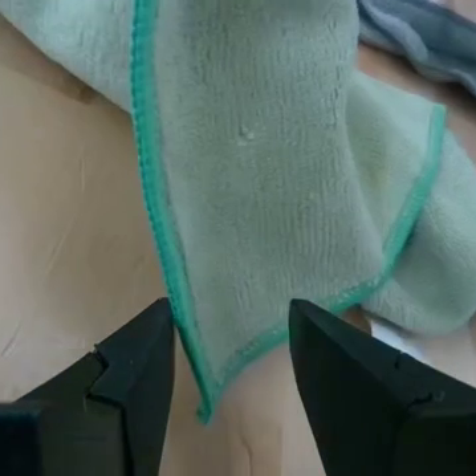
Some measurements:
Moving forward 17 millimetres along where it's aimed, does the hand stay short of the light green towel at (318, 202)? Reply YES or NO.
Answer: YES
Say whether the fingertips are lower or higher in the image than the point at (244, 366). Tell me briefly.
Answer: The fingertips are higher in the image.
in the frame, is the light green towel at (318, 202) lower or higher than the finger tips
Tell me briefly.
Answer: In the frame, the light green towel at (318, 202) appears higher than the finger tips.
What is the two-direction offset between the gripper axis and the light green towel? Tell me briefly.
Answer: Approximately 28 millimetres to the right and 22 millimetres up.
